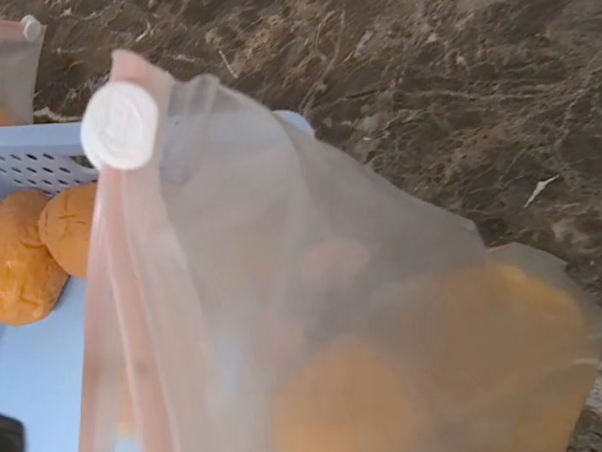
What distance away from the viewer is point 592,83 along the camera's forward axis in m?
0.316

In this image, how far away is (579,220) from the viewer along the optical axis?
0.294 metres

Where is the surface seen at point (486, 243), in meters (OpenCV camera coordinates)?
(0.085, 0.011, 0.301)

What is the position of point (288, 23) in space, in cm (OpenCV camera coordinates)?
(-1.3, -11.6, 38.9)

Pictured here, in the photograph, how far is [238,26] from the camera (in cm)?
40.3

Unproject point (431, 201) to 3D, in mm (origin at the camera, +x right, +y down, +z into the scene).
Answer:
(62, -9, 317)

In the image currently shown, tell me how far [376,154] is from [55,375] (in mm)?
239

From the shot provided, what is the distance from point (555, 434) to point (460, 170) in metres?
0.126

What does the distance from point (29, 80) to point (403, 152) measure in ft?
0.938

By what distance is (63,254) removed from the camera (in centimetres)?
31.5

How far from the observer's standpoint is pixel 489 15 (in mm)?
347

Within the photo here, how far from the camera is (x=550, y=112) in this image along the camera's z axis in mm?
317

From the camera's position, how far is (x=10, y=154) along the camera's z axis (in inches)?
13.02

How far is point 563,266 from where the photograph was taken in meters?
0.288

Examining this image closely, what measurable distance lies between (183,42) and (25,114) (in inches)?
5.09

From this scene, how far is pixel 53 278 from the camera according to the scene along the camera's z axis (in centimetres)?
34.2
